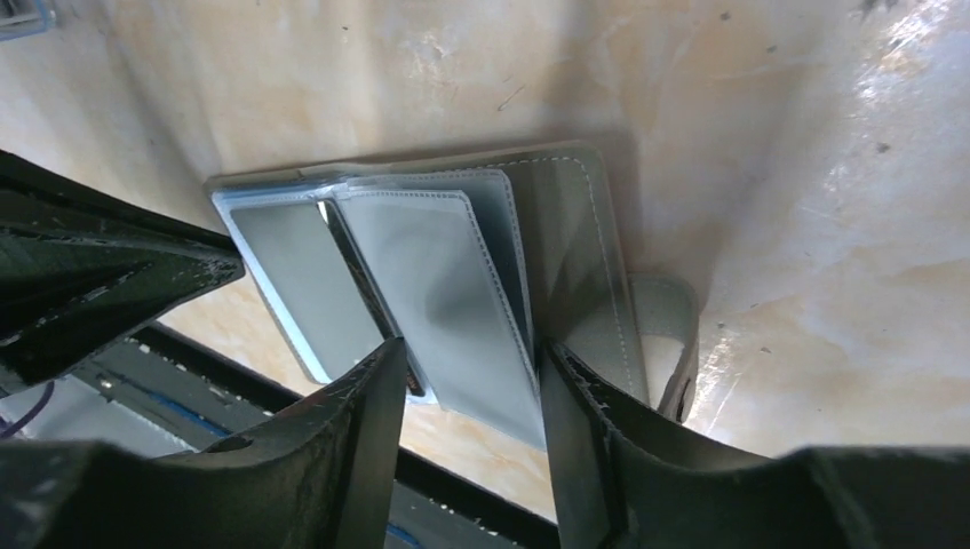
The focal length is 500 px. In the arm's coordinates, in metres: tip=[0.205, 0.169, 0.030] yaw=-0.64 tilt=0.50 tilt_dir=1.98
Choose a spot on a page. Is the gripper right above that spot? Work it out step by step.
Page: pixel (445, 297)
Spot straight below the gripper: (475, 341)
Offset right in the image ≈ -0.010 m
Offset up in the image ≈ 0.012 m
Image right, in the arm's axes = (cos(yaw), sin(yaw)) = (cos(-0.64), sin(-0.64)) = (0.802, -0.597)
Image up, in the arm's axes = (-sin(yaw), cos(yaw)) = (0.597, 0.802)
Move = offset right × image right + offset up × image up = -0.010 × (0.802, -0.597) + 0.012 × (0.597, 0.802) = (-0.001, 0.016) m
Goal = tip + move = (0.205, 0.169) + (-0.001, 0.016) = (0.204, 0.185) m
Distance to move = √((-0.001)² + 0.016²) = 0.016 m
Lined up (within 0.02 m)? 0.016 < 0.02, so yes
